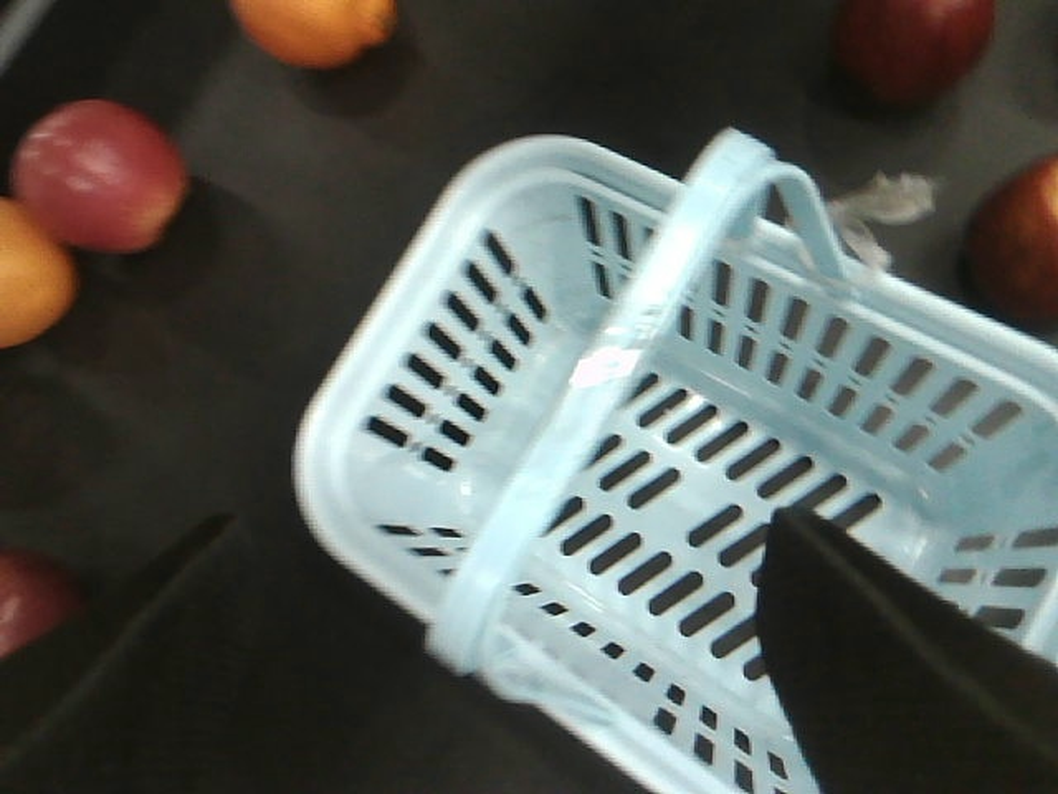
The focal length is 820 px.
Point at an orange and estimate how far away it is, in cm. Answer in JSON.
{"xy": [314, 33], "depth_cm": 49.6}
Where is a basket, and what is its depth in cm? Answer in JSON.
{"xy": [607, 364], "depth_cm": 19.0}
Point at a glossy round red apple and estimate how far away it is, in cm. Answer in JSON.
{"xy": [905, 50], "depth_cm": 40.6}
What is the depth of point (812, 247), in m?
0.27
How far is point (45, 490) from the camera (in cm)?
52.4
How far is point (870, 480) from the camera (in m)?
0.40
